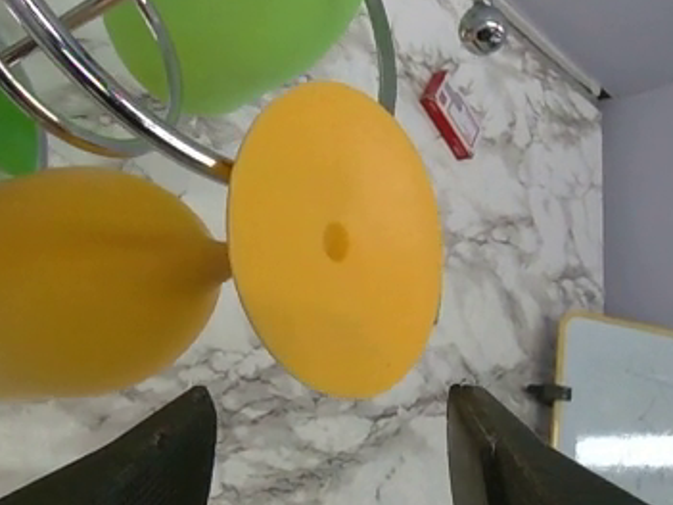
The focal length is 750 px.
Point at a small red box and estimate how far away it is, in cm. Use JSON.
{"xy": [443, 104], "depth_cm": 63.6}
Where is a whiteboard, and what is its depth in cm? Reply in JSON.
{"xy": [649, 421], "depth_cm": 73.5}
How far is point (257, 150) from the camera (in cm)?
15.9
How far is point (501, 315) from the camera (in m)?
0.698
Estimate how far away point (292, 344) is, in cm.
16.4
